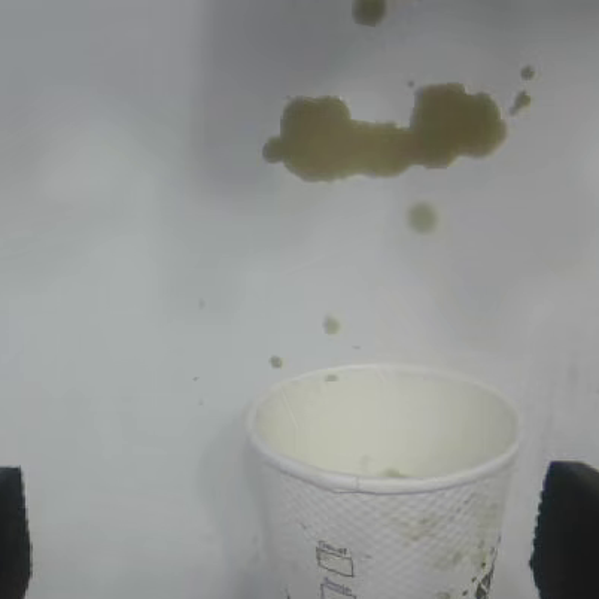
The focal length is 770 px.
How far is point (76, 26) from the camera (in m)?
0.29
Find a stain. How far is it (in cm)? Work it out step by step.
Pixel: (386, 136)
Endpoints: (266, 144), (505, 121)
Size in pixels = sqrt((505 - 266)^2 + (144 - 121)^2) = 240 px
True size ≈ 8.3 cm
Distance from the camera = focal length * true size / size in pixels = 770 * 8.3 / 240 = 26.6 cm
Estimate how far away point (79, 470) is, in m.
0.34
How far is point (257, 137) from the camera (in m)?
0.28
